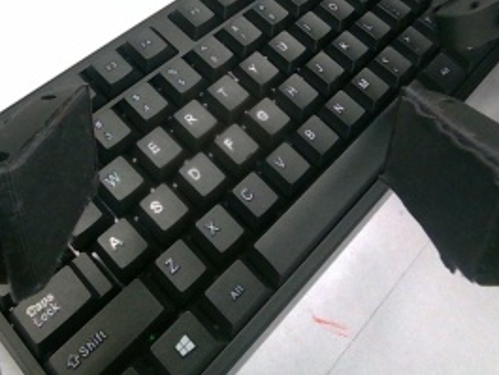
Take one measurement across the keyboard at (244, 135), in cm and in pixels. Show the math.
Actual size ≈ 12.4 cm
Endpoints: (127, 33), (351, 229)
Apparent size = √((351 − 127)² + (229 − 33)²) = 298 px
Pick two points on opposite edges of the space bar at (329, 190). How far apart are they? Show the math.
Actual size ≈ 1.6 cm
Endpoints: (317, 179), (347, 208)
Apparent size = √((347 − 317)² + (208 − 179)²) = 42 px
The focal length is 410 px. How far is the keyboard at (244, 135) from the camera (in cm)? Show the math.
Depth = focal length × actual size ÷ apparent size = 410 × 12.4 ÷ 298 = 17.1 cm
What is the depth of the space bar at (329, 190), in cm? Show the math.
Depth = focal length × actual size ÷ apparent size = 410 × 1.6 ÷ 42 = 15.6 cm
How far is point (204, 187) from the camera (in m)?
0.152
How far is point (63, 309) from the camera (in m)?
0.129
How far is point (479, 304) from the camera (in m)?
0.161
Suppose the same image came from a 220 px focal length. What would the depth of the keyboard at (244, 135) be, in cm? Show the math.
Depth = focal length × actual size ÷ apparent size = 220 × 12.4 ÷ 298 = 9.2 cm
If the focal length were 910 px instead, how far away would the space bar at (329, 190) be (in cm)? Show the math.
Depth = focal length × actual size ÷ apparent size = 910 × 1.6 ÷ 42 = 34.7 cm
